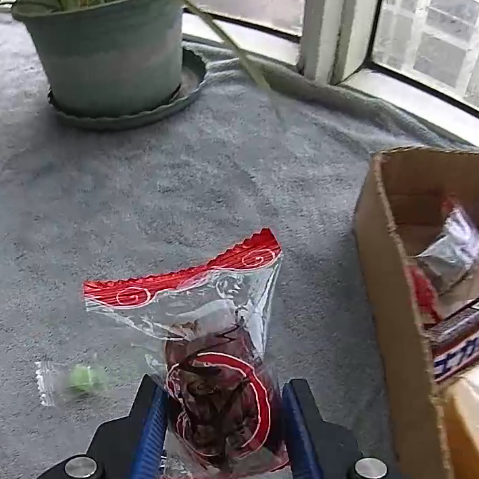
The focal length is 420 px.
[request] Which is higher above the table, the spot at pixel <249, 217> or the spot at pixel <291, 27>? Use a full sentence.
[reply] Of the spot at pixel <249, 217> and the spot at pixel <291, 27>, the spot at pixel <291, 27> is higher.
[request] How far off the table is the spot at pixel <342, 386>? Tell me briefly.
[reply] The spot at pixel <342, 386> is 0.0 centimetres above the table.
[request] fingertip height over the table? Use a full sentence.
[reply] To bring its tips level with the table, the hand must descend 7.8 centimetres.
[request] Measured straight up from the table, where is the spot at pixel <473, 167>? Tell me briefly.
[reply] The spot at pixel <473, 167> is 5.4 centimetres above the table.
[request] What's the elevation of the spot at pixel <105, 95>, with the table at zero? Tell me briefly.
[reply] The spot at pixel <105, 95> is 3.3 centimetres above the table.
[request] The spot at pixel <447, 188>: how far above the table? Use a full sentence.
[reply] Relative to the table, the height of the spot at pixel <447, 188> is 3.6 centimetres.
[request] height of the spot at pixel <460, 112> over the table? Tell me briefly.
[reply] The spot at pixel <460, 112> is 2.0 centimetres above the table.
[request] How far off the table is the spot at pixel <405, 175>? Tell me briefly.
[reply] The spot at pixel <405, 175> is 4.5 centimetres above the table.
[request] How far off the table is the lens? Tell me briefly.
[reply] The camera is 20.7 centimetres above the table.
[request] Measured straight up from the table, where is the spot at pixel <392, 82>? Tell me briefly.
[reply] The spot at pixel <392, 82> is 1.9 centimetres above the table.
